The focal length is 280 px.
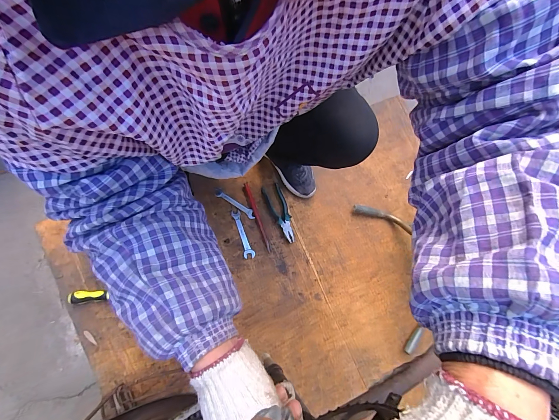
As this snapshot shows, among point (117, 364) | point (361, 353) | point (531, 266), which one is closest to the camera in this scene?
point (531, 266)

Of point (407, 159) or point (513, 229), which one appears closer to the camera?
point (513, 229)

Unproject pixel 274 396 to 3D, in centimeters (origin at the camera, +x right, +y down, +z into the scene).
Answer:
(-0.4, 16.4, 24.5)

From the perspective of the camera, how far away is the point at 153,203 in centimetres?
27.9

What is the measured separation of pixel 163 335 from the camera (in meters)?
0.24

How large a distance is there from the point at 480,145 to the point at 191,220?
0.27 m

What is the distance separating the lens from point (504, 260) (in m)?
0.15

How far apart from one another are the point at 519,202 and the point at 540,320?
0.06 metres

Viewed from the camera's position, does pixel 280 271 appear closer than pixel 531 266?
No

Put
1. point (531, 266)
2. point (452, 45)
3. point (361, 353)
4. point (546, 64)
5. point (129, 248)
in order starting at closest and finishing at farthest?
point (531, 266), point (546, 64), point (452, 45), point (129, 248), point (361, 353)

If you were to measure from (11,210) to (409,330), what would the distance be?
123.7 cm

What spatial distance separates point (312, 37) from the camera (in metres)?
0.22

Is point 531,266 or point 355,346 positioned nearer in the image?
point 531,266

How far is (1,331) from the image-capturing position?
695mm

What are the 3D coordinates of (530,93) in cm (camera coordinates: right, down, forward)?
(15.6, -7.2, 17.3)

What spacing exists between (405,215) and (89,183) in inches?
37.95

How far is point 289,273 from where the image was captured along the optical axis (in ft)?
2.85

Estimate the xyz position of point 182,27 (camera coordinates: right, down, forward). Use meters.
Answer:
(-0.053, -0.100, 0.152)

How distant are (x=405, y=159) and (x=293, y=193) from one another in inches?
17.86

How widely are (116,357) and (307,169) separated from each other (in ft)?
2.46

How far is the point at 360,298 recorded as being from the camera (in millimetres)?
909

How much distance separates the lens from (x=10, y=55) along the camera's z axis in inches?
5.26

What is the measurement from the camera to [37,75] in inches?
5.65
